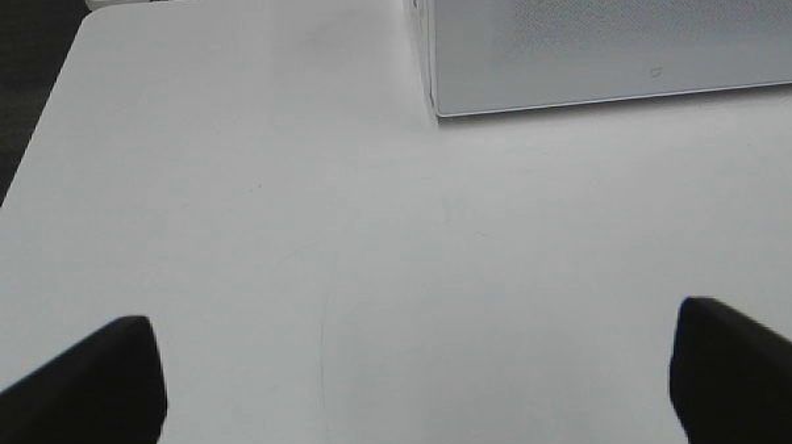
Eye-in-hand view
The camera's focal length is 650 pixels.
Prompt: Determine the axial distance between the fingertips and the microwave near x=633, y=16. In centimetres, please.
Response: 38.1 cm

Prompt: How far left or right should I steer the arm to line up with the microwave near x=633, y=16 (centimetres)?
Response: right 15.8 cm

